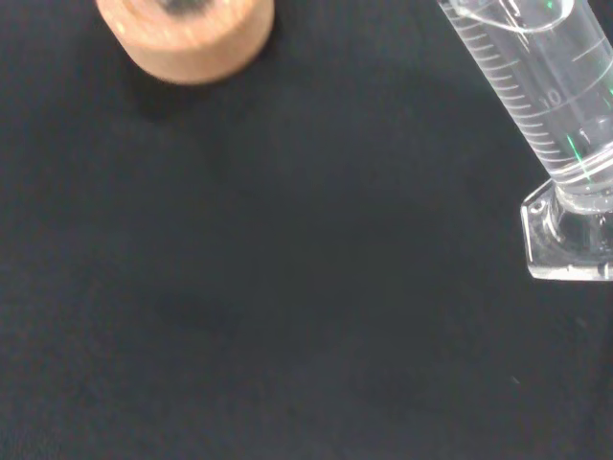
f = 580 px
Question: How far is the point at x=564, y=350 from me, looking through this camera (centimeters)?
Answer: 24.5 centimeters

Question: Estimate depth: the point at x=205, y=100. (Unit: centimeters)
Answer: 28.4 centimeters

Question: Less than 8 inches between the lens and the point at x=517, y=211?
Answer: No

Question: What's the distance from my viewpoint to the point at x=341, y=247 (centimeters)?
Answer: 26.2 centimeters

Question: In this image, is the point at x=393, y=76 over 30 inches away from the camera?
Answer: No

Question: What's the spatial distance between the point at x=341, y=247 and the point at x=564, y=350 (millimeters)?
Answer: 102 millimeters

